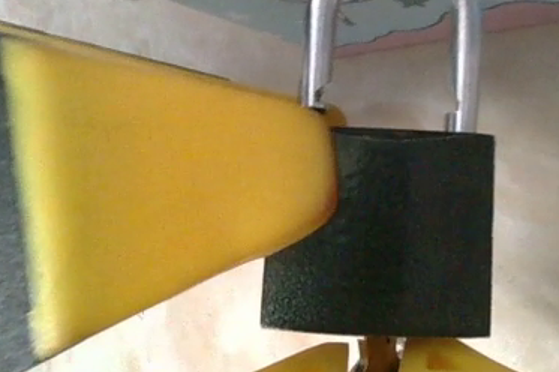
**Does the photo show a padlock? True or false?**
true

